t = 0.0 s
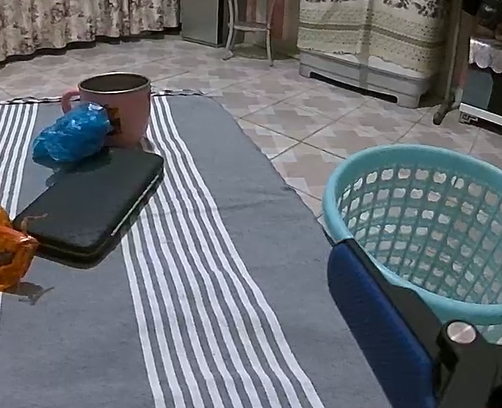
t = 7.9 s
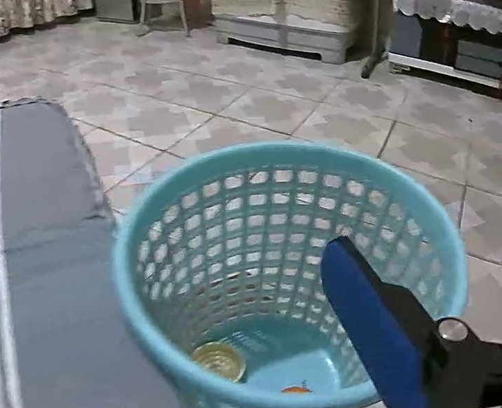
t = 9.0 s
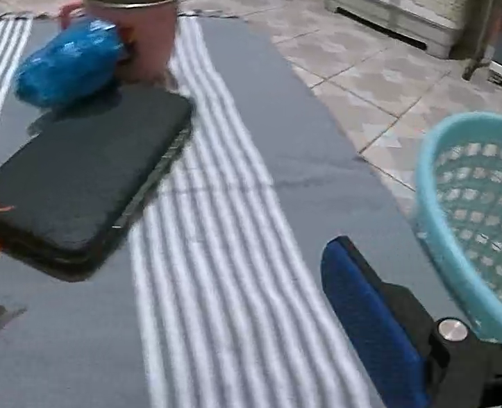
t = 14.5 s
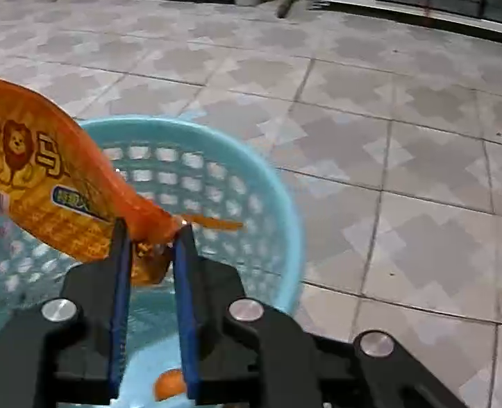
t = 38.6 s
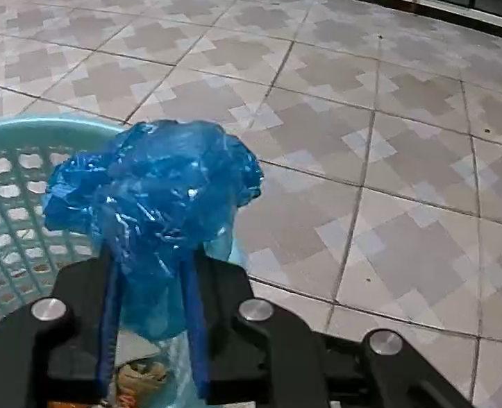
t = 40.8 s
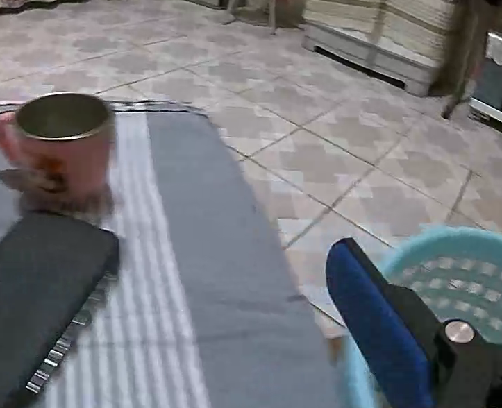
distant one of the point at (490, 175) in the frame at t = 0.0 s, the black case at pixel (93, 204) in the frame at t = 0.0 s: The point at (490, 175) in the frame at t = 0.0 s
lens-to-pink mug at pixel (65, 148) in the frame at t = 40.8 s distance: 10 inches
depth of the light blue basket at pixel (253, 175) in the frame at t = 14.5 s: 12 inches
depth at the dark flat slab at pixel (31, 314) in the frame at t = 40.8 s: 8 inches
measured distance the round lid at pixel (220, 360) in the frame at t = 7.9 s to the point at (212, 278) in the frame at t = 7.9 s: 4 inches
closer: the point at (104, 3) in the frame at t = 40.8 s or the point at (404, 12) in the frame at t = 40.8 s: The point at (404, 12) in the frame at t = 40.8 s
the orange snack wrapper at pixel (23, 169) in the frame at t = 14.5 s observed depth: 6 inches
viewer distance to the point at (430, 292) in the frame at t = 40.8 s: 14 inches
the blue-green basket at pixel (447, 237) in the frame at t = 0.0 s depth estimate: 19 inches
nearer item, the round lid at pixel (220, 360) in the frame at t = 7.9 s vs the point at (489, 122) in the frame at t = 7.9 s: The round lid at pixel (220, 360) in the frame at t = 7.9 s
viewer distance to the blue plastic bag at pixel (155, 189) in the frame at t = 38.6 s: 4 inches
